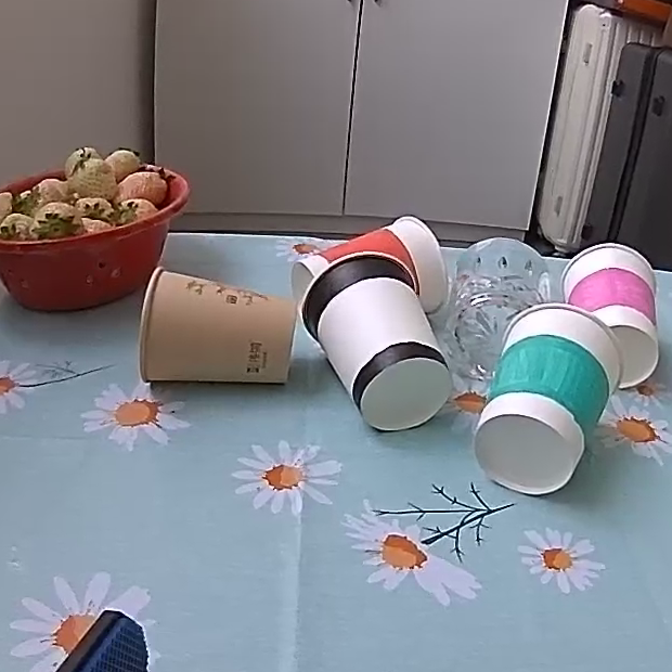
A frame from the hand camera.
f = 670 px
Input: Quick check: is the beige cup at <201, 330> too wide for fingers that open to 4 inches? True or false?
Output: false
Input: In the picture, would the teal-banded cup at <556, 374> be moved right or left to get to the beige cup at <201, 330>?
Output: left
Input: Would a 6 inches gap between the fingers be wide enough for the teal-banded cup at <556, 374>? True or false?
Output: true
